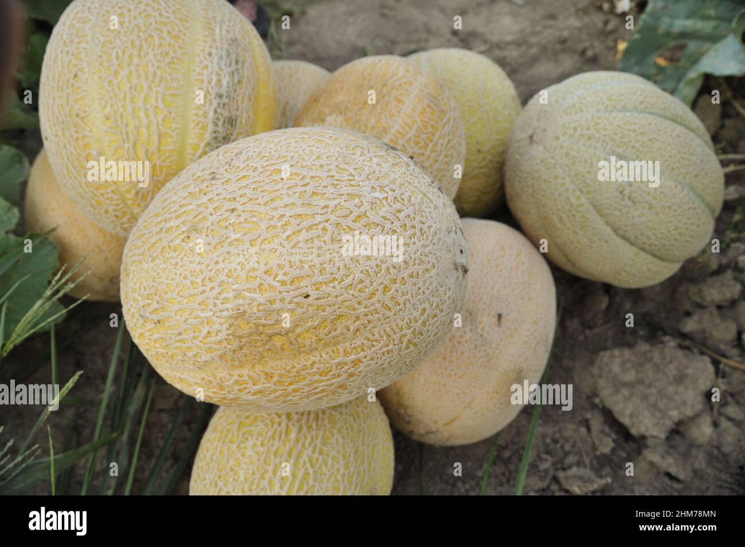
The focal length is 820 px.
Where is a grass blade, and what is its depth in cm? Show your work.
Position in the image: (536, 414)
Edge pixels: (516, 494), (563, 300)
Size in the image = √((563 − 516)² + (494 − 300)²) = 200 px
Actual size ≈ 13.8 cm
Depth = focal length × actual size / size in the image = 820 × 13.8 / 200 = 56.6 cm
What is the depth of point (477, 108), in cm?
64.5
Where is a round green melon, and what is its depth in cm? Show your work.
Position in the image: (613, 178)
Edge pixels: (525, 107), (700, 250)
Size in the image = √((700 − 525)² + (250 − 107)²) = 226 px
Actual size ≈ 16.6 cm
Depth = focal length × actual size / size in the image = 820 × 16.6 / 226 = 60.2 cm
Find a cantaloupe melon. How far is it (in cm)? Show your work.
Position in the image: (294, 271)
Edge pixels: (124, 303), (461, 235)
Size in the image = √((461 − 124)² + (303 − 235)²) = 344 px
Actual size ≈ 18.9 cm
Depth = focal length × actual size / size in the image = 820 × 18.9 / 344 = 45.1 cm
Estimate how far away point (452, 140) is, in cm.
57.1
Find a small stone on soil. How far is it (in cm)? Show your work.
Position in the image: (653, 385)
Edge pixels: (596, 385), (712, 385)
Size in the image = 712 − 596 = 116 px
Actual size ≈ 8.8 cm
Depth = focal length × actual size / size in the image = 820 × 8.8 / 116 = 62.2 cm
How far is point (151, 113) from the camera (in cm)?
50.9
